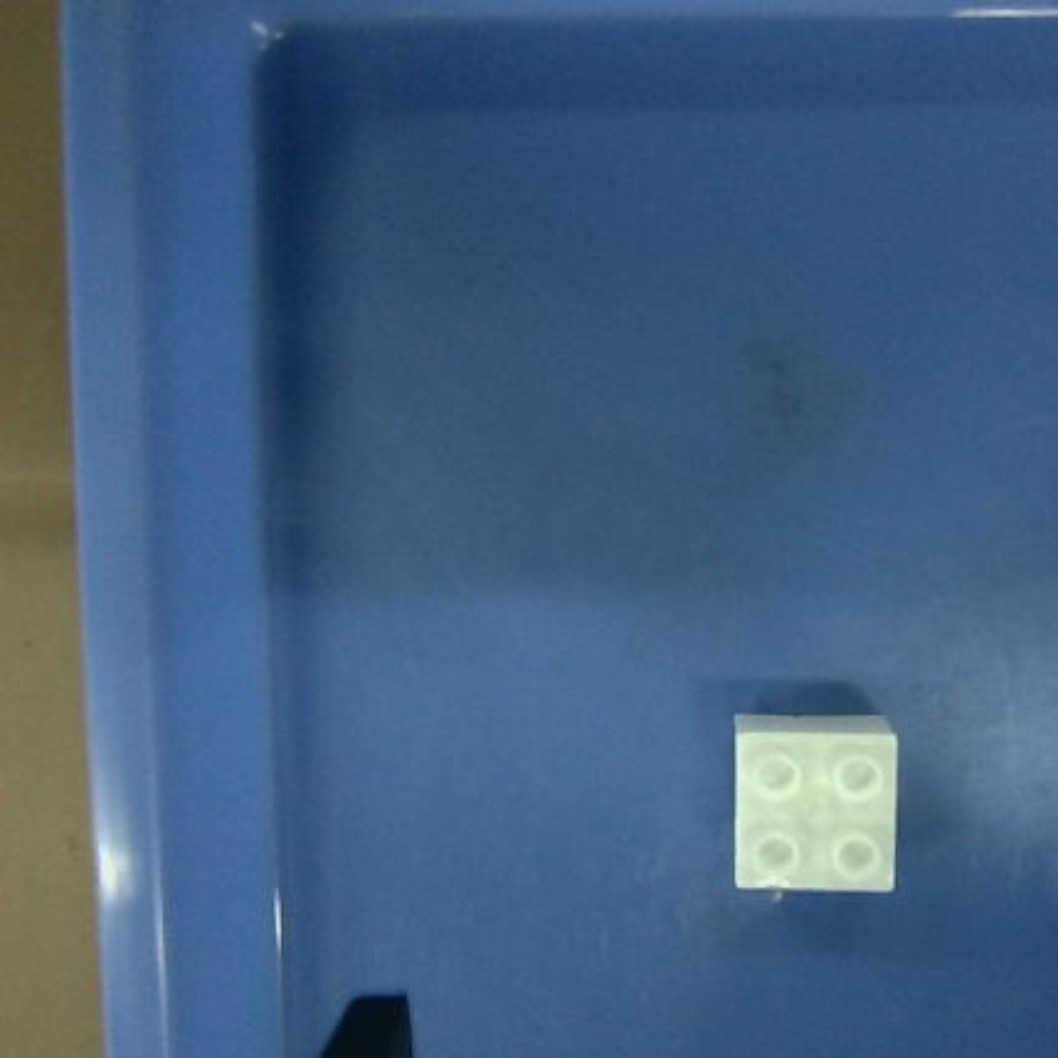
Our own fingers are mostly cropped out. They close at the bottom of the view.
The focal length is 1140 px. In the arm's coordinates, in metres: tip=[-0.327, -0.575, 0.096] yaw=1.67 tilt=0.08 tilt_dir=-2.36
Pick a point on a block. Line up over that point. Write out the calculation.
Block: at (815, 775)
Going straight down, the gripper lands at: (758, 847)
Offset right in the picture ≈ 0.013 m
Offset up in the picture ≈ 0.016 m
Picture right, in the arm's axes = (cos(yaw), sin(yaw)) = (cos(1.67), sin(1.67)) = (-0.099, 0.995)
Picture up, in the arm's axes = (-sin(yaw), cos(yaw)) = (-0.995, -0.099)
Move = offset right × picture right + offset up × picture up = 0.013 × (-0.099, 0.995) + 0.016 × (-0.995, -0.099) = (-0.017, 0.011) m
New position = tip + move = (-0.327, -0.575) + (-0.017, 0.011) = (-0.344, -0.564) m
Length of the move = √((-0.017)² + 0.011²) = 0.02025 m
Already lined up (within 0.02 m)? 0.02025 ≥ 0.02, so no
